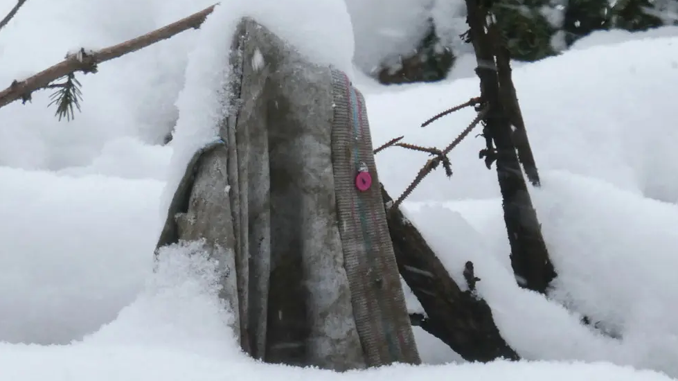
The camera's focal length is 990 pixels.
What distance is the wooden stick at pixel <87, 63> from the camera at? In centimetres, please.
approx. 78.7 centimeters
